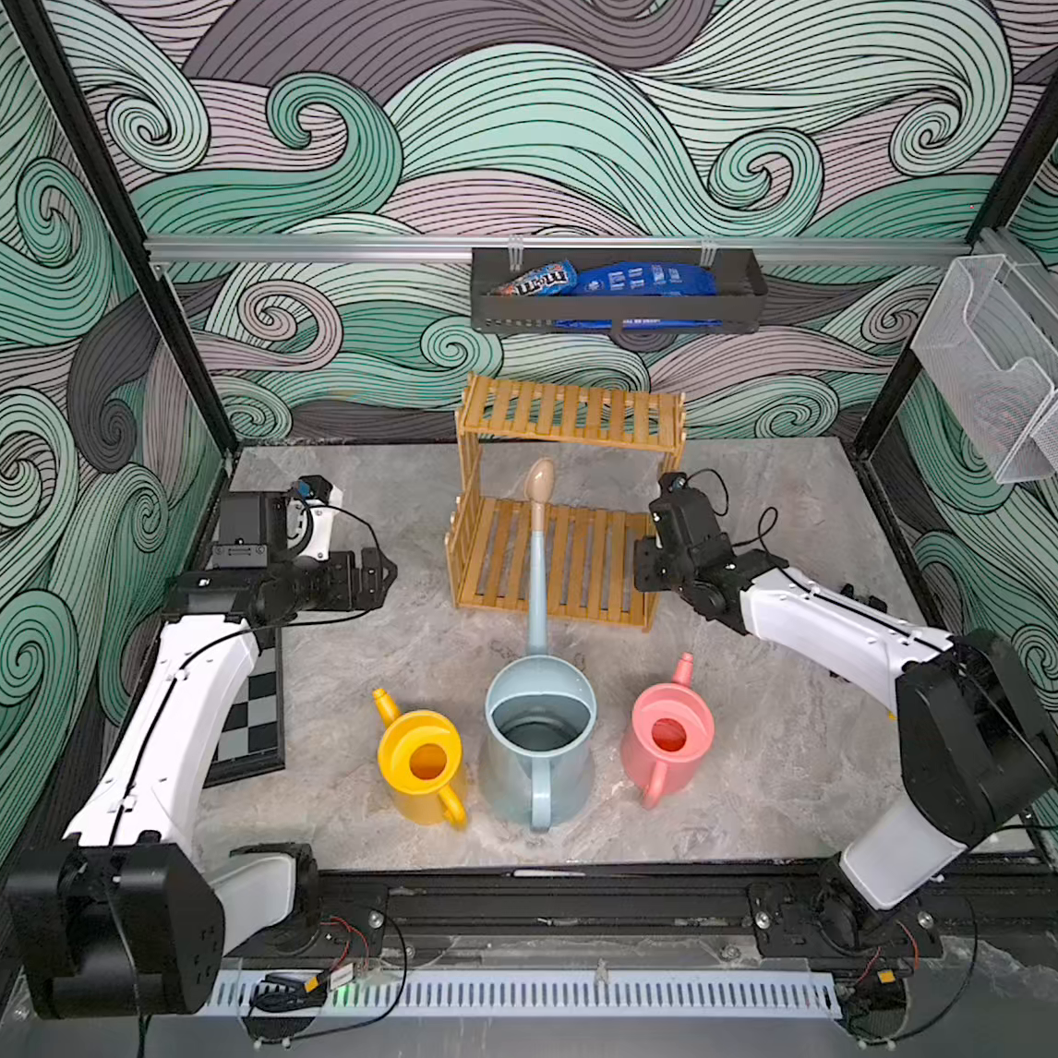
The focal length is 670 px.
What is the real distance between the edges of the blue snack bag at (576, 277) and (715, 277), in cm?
19.8
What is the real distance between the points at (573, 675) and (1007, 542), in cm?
66.0
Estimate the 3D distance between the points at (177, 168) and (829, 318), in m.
0.991
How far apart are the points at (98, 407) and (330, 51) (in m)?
0.544
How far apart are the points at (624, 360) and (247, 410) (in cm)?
68.7
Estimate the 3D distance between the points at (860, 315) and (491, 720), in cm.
86.7
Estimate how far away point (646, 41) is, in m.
0.794
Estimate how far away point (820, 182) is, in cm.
91.5
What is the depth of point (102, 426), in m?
0.916
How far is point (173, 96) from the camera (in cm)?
83.4
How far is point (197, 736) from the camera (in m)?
0.464
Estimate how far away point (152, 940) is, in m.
0.388
